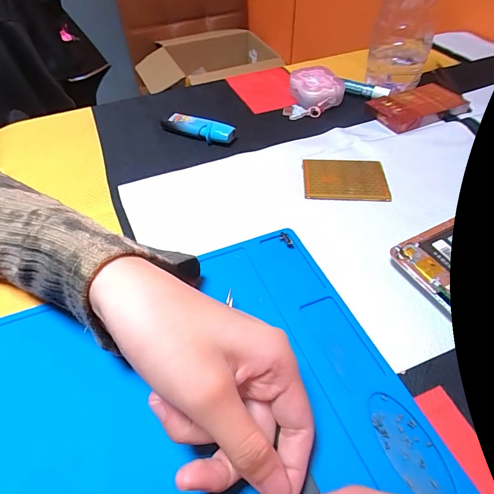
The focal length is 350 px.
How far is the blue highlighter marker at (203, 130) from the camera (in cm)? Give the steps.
Opposite edges: (163, 120), (234, 138)
True size parallel to the image plane: about 7.8 cm
Size in pixels = sqrt((234 - 163)^2 + (138 - 120)^2) = 73 px
Distance = focal length * true size / size in pixels = 350 * 7.8 / 73 = 37.4 cm
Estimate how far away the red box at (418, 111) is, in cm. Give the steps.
Opposite edges: (377, 120), (461, 96)
True size parallel to the image plane: about 9.7 cm
Size in pixels = sqrt((461 - 377)^2 + (120 - 96)^2) = 87 px
Distance = focal length * true size / size in pixels = 350 * 9.7 / 87 = 39.0 cm
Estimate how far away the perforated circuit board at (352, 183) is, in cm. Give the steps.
Opposite edges: (303, 179), (387, 181)
True size parallel to the image plane: about 7.6 cm
Size in pixels = sqrt((387 - 303)^2 + (181 - 179)^2) = 84 px
Distance = focal length * true size / size in pixels = 350 * 7.6 / 84 = 31.7 cm
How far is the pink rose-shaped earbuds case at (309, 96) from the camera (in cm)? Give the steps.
Opposite edges: (289, 91), (345, 91)
True size parallel to the image plane: about 6.4 cm
Size in pixels = 345 - 289 = 56 px
Distance = focal length * true size / size in pixels = 350 * 6.4 / 56 = 40.0 cm
